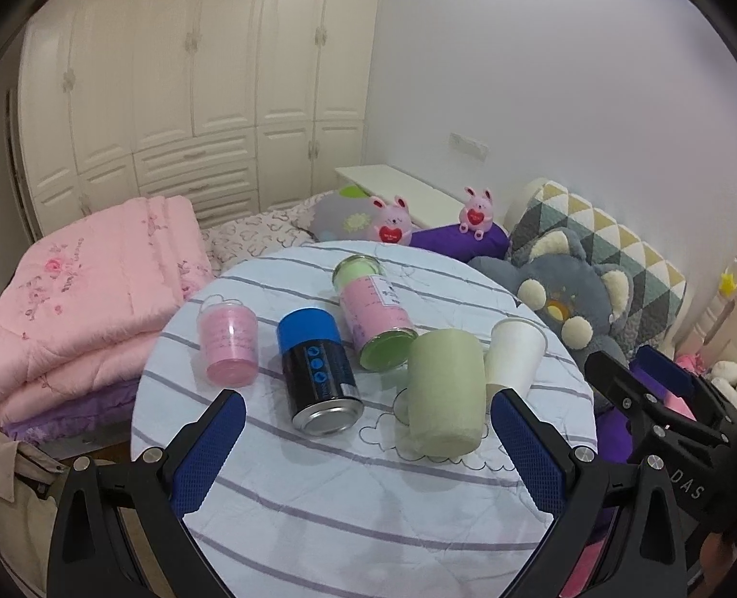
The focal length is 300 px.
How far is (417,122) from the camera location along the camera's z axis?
1489mm

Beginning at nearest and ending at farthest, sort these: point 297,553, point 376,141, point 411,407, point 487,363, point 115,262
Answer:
point 297,553, point 411,407, point 487,363, point 115,262, point 376,141

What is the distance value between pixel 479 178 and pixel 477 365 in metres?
1.299

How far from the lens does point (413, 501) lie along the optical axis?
0.683 ft

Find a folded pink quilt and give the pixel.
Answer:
(84,298)

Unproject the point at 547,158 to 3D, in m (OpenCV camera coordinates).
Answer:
(0.731, -0.581, 0.952)

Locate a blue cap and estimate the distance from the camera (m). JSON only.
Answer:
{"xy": [309, 328], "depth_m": 0.273}

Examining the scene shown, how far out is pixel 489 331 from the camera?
1.246 ft

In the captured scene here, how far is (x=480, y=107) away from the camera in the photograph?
3.684ft

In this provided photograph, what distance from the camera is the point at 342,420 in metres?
0.237

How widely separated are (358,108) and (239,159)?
2.961ft

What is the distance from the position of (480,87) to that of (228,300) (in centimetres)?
141.8

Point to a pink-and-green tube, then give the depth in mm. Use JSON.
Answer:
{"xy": [375, 315], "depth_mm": 297}

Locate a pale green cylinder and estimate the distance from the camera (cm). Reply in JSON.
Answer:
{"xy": [445, 392], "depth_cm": 23.2}

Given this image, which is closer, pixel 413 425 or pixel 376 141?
pixel 413 425

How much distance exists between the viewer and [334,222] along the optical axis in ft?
4.084

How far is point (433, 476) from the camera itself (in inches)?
8.96

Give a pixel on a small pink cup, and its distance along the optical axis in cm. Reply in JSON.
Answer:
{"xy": [229, 346], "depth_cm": 25.4}

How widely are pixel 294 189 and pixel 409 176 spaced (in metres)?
0.810

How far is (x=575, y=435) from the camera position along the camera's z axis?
255mm

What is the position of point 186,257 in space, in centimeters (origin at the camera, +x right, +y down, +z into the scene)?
(-60.2, -14.1, 84.5)

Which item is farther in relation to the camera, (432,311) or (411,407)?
(432,311)
